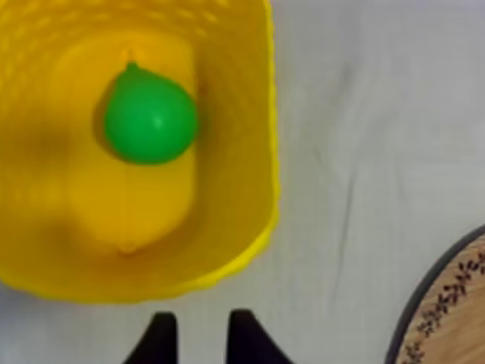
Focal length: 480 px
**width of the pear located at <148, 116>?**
68 millimeters

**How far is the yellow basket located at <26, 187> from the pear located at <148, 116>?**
103 millimeters

